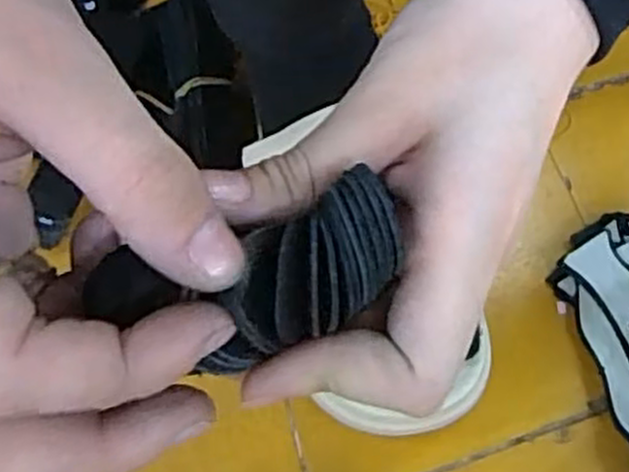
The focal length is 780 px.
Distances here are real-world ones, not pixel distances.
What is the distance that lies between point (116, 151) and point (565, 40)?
112mm

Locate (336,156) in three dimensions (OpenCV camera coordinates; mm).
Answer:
(6, -19, 187)

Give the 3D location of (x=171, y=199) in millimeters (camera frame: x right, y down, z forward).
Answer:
(-26, -7, 158)

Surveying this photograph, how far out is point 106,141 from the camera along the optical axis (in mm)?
156

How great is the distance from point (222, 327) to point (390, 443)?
28.7 cm

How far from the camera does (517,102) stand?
0.596 feet

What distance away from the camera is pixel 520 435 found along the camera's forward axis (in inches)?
16.64

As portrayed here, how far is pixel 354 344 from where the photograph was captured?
0.570 feet

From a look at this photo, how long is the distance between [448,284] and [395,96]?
1.87 inches

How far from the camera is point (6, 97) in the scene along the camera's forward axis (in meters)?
0.156

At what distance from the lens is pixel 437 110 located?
0.591 ft

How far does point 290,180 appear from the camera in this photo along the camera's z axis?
0.612ft

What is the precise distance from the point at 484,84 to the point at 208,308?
0.080 meters

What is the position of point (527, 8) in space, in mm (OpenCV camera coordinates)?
(54, -57, 187)

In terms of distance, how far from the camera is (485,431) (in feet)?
1.400

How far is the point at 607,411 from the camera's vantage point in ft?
1.360
